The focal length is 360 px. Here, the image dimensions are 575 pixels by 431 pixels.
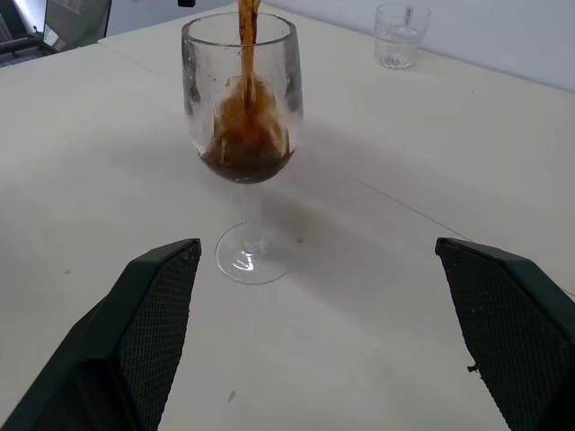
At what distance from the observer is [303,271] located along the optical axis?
289 mm

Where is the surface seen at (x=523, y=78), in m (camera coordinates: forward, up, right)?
(0.550, 0.218, 0.380)

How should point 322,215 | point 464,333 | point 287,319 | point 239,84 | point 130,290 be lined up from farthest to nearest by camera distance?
1. point 322,215
2. point 287,319
3. point 239,84
4. point 464,333
5. point 130,290

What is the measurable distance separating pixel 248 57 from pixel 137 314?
141 millimetres

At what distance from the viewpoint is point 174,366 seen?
8.1 centimetres

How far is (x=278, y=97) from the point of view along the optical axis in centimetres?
18.7

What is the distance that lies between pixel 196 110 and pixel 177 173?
7.84 inches

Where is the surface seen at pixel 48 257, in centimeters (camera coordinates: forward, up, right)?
(30.3, -3.5, -20.3)

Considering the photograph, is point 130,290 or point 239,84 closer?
point 130,290

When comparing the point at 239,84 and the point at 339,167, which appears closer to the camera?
the point at 239,84

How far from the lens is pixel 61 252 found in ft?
1.007

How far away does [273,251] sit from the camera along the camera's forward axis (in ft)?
0.994

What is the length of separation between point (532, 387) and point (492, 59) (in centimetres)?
63.8

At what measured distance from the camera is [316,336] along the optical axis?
9.80 inches

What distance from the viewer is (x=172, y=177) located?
375 millimetres

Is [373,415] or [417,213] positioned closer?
[373,415]

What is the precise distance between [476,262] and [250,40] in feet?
0.562

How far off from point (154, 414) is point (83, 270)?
26.5cm

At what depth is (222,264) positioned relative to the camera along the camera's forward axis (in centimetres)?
29.3

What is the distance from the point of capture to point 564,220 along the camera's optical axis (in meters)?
0.337

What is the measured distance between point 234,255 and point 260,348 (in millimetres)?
86

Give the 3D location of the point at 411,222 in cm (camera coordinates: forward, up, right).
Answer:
(33.1, -0.5, 12.0)

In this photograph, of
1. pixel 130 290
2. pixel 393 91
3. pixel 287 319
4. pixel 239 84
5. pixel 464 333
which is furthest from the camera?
pixel 393 91
